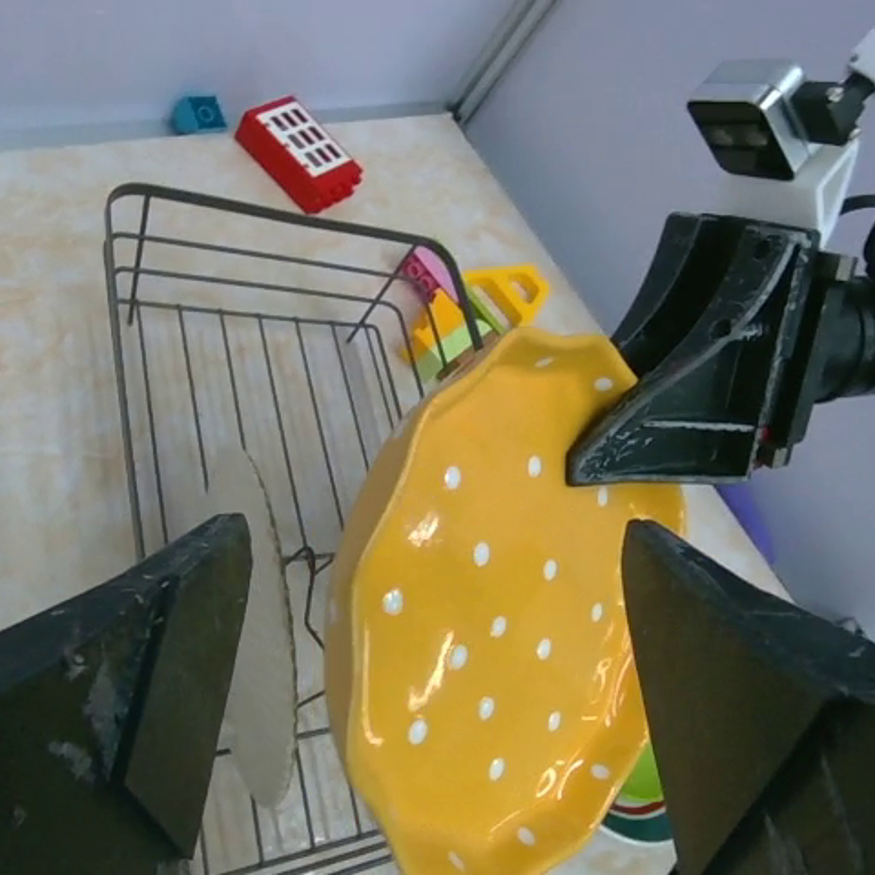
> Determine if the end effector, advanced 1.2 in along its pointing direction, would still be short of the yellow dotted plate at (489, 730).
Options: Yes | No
No
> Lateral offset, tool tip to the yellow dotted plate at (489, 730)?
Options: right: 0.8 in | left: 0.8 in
right: 0.8 in
